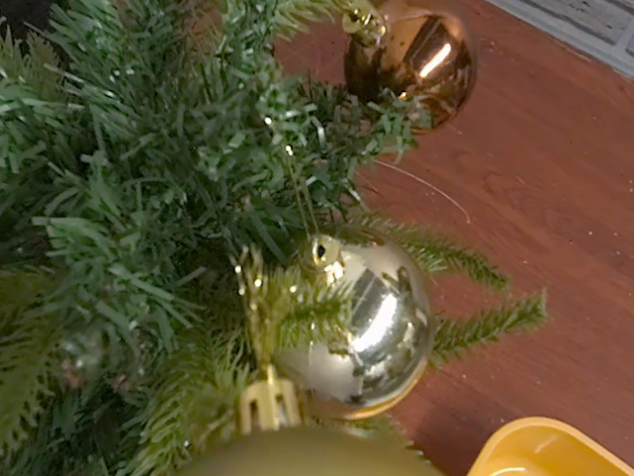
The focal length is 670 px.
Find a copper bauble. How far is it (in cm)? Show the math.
Position in the image: (408, 45)
Edges: (348, 30), (475, 79)
Size in pixels = sqrt((475 - 348)^2 + (79 - 30)^2) = 136 px
Actual size: about 4.8 cm
Distance = focal length * actual size / size in pixels = 670 * 4.8 / 136 = 23.6 cm
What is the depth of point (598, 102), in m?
0.678
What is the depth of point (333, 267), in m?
0.172
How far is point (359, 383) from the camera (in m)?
0.193
